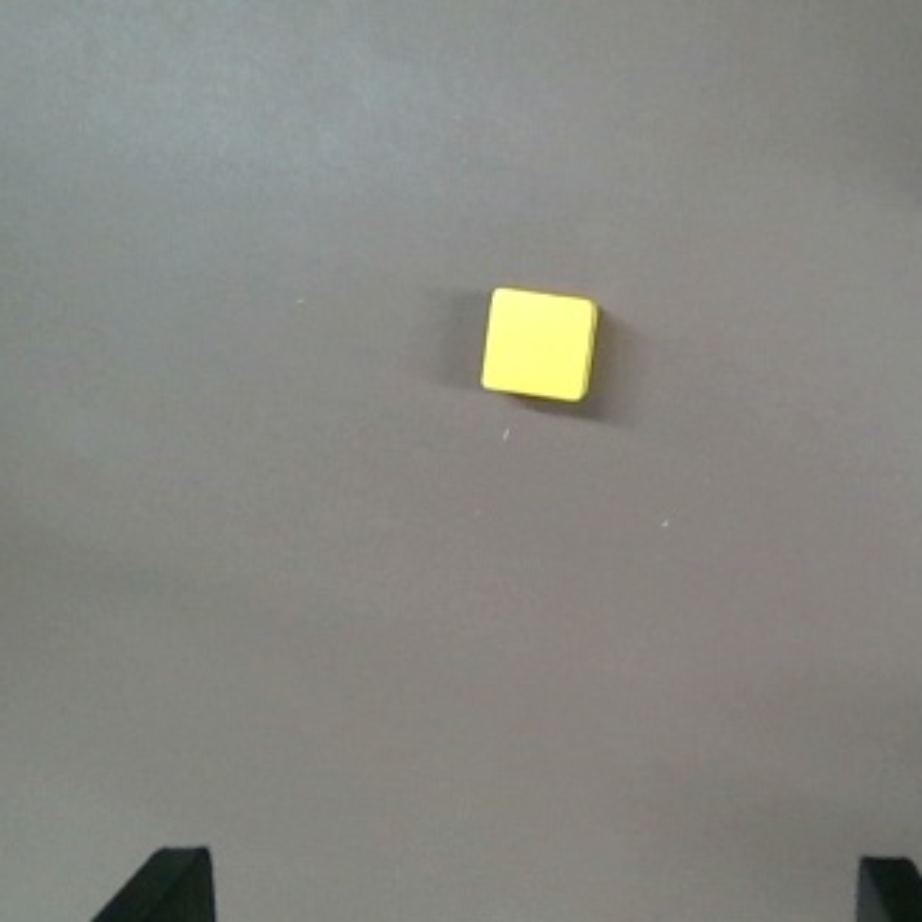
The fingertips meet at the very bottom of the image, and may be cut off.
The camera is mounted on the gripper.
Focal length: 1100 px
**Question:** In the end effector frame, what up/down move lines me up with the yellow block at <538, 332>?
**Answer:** Should be 0.091m up.

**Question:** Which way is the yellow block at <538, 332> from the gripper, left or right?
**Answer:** Left, judging by the image.

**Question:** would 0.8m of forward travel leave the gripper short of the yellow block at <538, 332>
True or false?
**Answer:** False.

